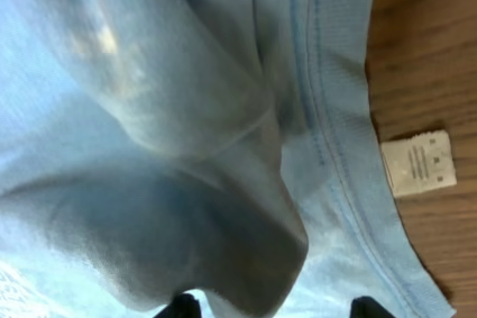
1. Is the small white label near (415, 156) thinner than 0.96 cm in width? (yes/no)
no
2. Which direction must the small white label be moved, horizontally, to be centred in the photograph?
left
